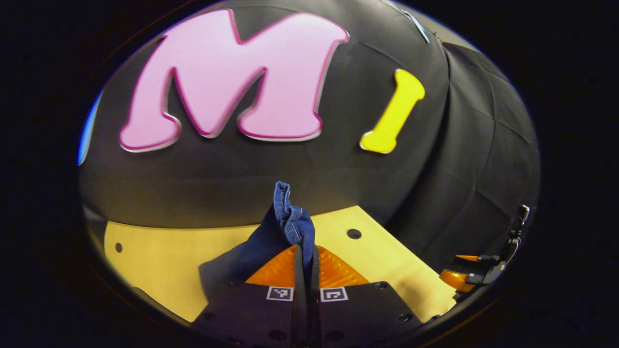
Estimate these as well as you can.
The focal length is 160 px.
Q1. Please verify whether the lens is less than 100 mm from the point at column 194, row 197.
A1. no

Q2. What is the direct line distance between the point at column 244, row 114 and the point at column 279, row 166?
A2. Roughly 129 mm.

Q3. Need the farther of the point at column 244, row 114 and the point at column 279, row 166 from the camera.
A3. The point at column 279, row 166 is further away.

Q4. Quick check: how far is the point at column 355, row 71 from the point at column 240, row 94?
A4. Looks like 200 mm.

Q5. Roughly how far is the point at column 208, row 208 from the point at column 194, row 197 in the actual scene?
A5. About 51 mm apart.

